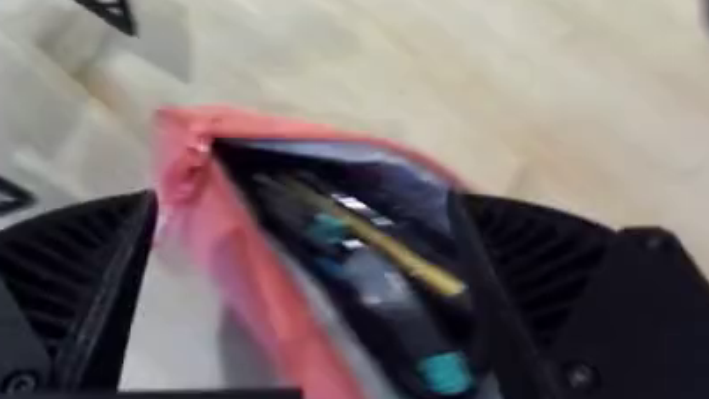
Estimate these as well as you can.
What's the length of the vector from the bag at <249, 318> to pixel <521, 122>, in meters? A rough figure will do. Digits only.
0.19
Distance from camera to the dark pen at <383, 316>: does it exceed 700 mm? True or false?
false
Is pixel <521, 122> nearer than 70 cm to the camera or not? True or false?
true
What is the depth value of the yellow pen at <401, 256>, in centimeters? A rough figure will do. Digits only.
33
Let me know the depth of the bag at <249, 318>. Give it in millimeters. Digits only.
319
